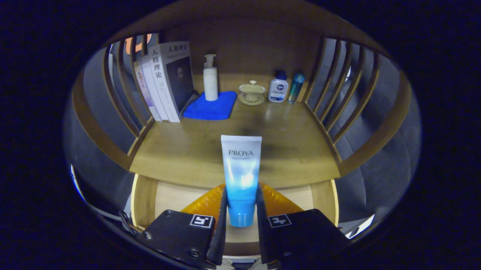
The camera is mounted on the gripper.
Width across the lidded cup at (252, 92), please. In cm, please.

7.4 cm

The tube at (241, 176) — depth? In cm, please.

11.8 cm

